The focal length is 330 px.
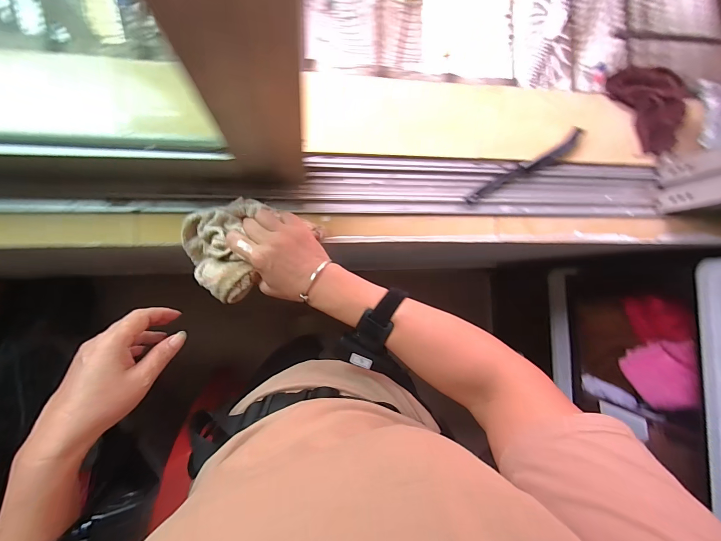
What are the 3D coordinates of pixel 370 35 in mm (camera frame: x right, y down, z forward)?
(16, -365, 519)

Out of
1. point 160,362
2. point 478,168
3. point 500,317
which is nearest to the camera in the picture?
point 160,362

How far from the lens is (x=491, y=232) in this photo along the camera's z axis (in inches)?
19.86

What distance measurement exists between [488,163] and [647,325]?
2.214ft

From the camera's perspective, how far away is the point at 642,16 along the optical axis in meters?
0.572

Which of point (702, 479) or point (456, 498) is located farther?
point (702, 479)

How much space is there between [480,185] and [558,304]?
699mm

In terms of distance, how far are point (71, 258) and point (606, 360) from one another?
1659mm

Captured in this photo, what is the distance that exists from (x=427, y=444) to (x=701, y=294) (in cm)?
75.0

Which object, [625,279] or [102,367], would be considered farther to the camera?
[625,279]

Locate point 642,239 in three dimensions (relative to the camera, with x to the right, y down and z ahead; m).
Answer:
(0.470, -0.051, 0.557)

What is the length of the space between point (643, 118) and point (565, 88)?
0.447 ft

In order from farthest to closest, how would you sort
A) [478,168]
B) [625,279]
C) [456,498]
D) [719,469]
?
[625,279] > [719,469] > [478,168] > [456,498]

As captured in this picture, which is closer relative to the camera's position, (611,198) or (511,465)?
(511,465)

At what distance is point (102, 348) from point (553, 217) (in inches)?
23.80

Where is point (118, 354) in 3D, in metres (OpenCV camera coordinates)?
(-0.219, 0.076, 0.302)

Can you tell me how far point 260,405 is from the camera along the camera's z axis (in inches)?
14.52

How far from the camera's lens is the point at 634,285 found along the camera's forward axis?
80.1 centimetres

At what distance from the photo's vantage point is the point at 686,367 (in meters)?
0.772

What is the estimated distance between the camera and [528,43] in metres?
0.547

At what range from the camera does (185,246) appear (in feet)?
1.408

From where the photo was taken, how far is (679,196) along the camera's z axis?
530 millimetres

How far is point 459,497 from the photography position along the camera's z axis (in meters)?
0.174
